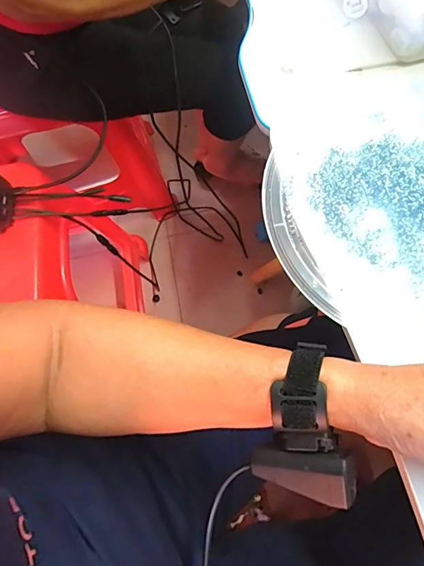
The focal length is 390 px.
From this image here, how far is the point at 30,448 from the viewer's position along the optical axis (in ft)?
1.216

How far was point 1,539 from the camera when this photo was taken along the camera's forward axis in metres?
0.234

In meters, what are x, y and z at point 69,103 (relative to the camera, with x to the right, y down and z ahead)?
(-0.227, -0.304, 0.648)

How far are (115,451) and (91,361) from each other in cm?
15.0

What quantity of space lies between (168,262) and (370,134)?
834 mm

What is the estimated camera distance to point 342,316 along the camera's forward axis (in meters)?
0.298

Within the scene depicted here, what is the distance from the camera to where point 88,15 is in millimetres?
457

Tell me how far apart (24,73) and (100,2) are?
0.208 metres

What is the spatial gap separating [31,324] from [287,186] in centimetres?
21.3

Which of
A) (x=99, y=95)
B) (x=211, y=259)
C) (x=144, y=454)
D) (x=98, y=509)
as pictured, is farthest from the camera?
(x=211, y=259)

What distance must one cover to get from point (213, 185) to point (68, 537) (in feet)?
3.040

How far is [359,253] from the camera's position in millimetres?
309

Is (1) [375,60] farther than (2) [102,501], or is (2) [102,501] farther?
(1) [375,60]

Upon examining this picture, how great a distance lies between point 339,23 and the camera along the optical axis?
0.453 m

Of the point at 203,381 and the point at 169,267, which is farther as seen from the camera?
the point at 169,267

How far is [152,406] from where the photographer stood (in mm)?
287

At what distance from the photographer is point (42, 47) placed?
0.563 metres

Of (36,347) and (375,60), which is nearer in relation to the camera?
(36,347)

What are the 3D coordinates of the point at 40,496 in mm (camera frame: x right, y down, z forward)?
(-110, 138, 333)

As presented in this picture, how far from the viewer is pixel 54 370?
0.297 metres

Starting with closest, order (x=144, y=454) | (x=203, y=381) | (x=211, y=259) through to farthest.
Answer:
1. (x=203, y=381)
2. (x=144, y=454)
3. (x=211, y=259)

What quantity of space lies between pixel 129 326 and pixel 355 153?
0.239m

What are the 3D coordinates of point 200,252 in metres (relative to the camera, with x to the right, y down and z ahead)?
(-0.017, -0.101, 1.109)
